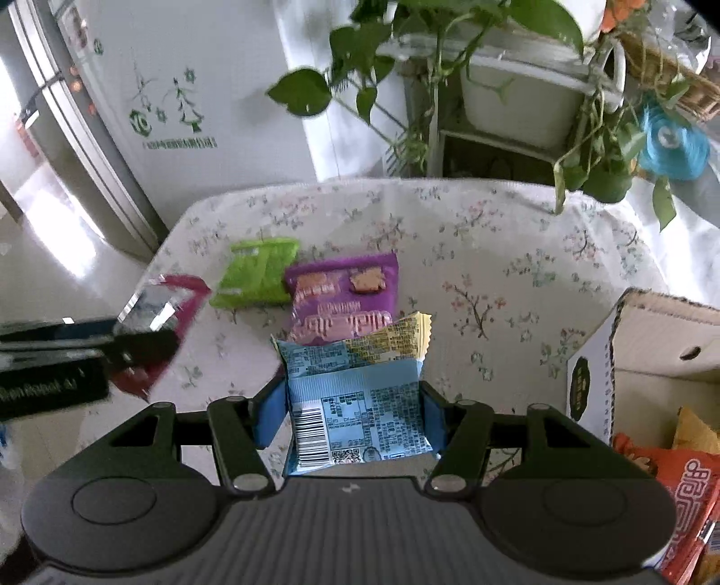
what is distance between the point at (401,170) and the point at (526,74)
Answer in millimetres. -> About 376 millimetres.
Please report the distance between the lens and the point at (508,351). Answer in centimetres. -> About 21.8 centimetres.
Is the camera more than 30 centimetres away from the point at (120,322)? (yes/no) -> No.
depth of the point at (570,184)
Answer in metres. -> About 0.246 metres.
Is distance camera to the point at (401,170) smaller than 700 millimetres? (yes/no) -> Yes.
